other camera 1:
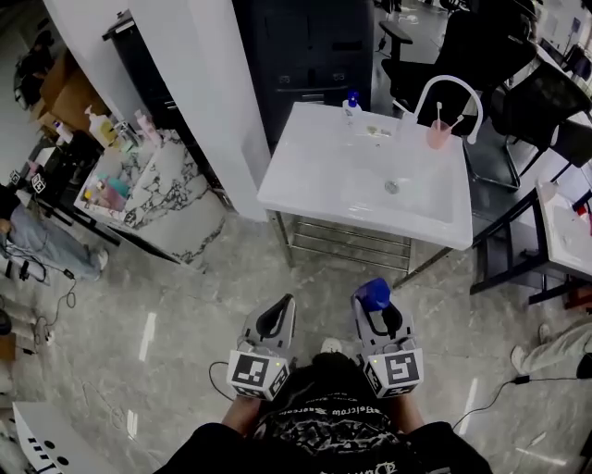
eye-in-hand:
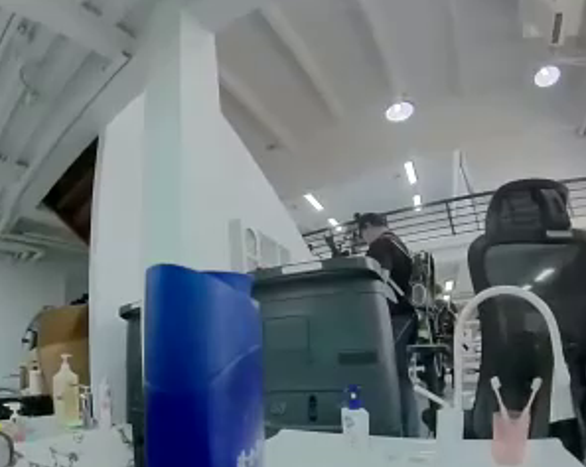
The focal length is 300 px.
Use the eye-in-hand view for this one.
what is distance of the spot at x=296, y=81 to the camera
17.2 ft
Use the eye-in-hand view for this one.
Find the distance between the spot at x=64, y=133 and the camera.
6.0 ft
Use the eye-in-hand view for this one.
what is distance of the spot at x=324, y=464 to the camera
1.7 ft
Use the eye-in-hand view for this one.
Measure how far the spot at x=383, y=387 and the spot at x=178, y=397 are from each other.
3.2 ft
